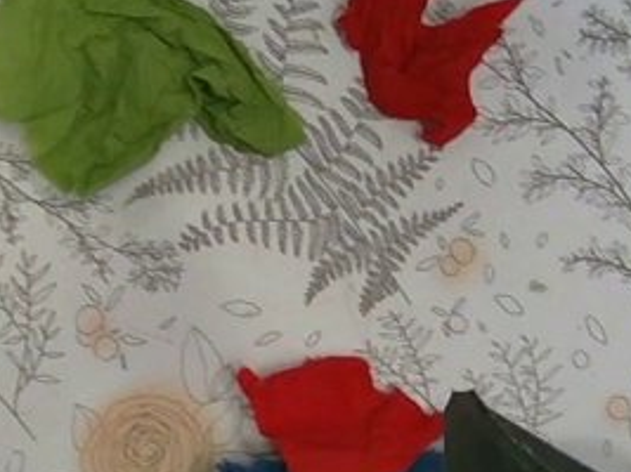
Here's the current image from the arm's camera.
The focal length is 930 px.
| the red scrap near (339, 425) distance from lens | 11.8 in |
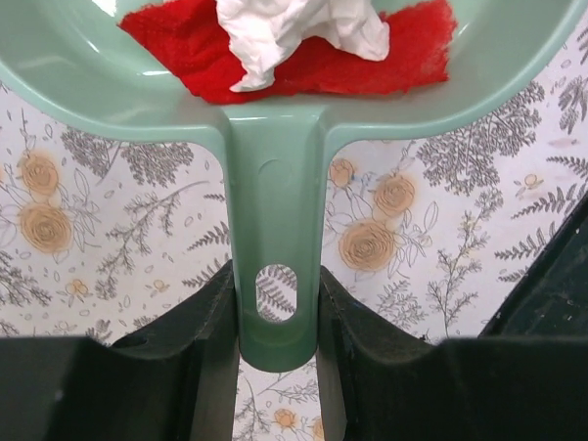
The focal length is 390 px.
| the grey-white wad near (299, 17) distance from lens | 3.4 in |
